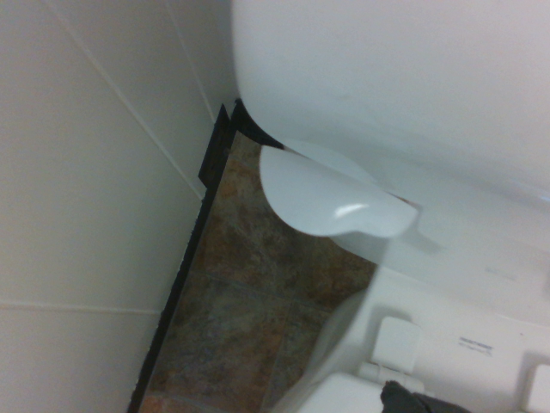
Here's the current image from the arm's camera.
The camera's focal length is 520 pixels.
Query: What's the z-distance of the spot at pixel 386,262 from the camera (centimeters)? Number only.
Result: 47
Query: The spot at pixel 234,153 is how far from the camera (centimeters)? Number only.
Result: 88
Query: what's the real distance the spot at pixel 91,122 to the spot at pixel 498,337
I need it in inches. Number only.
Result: 16
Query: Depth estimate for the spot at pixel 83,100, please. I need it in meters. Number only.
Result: 0.38
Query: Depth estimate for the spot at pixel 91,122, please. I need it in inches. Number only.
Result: 16
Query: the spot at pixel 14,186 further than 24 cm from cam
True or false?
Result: true
